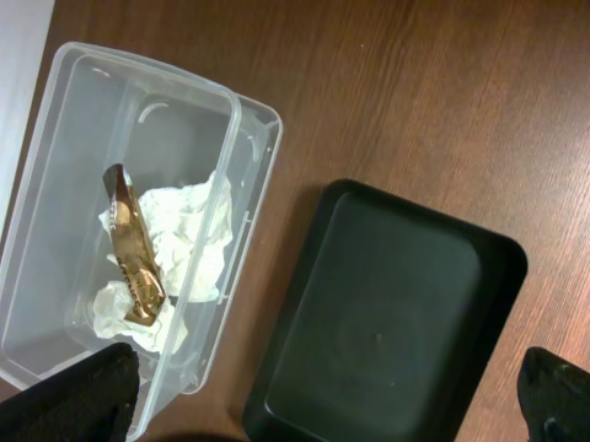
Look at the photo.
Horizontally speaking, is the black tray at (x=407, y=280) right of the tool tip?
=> yes
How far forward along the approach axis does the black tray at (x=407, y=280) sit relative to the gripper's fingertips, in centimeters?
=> 25.4 cm from the fingertips.
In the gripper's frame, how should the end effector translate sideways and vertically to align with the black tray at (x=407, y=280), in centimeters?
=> Go 7.7 cm right and 14.1 cm down.
